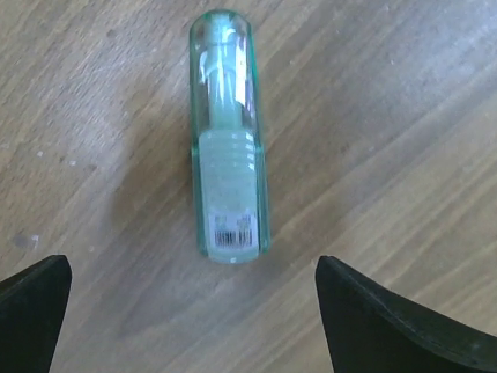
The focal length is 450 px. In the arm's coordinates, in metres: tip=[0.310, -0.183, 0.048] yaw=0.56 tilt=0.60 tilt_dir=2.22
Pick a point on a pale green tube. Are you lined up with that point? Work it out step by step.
Pale green tube: at (229, 180)
Spot straight below the gripper: (197, 246)
Gap right in the image ≈ 0.011 m
Gap up in the image ≈ 0.026 m
Image right, in the arm's axes = (cos(yaw), sin(yaw)) = (cos(0.56), sin(0.56)) = (0.847, 0.531)
Image up, in the arm's axes = (-sin(yaw), cos(yaw)) = (-0.531, 0.847)
Move = gap right × image right + gap up × image up = 0.011 × (0.847, 0.531) + 0.026 × (-0.531, 0.847) = (-0.004, 0.028) m
Target = tip + move = (0.310, -0.183) + (-0.004, 0.028) = (0.306, -0.155) m
Distance to move = √((-0.004)² + 0.028²) = 0.028 m
Lined up (within 0.02 m)? 0.028 ≥ 0.02, so no
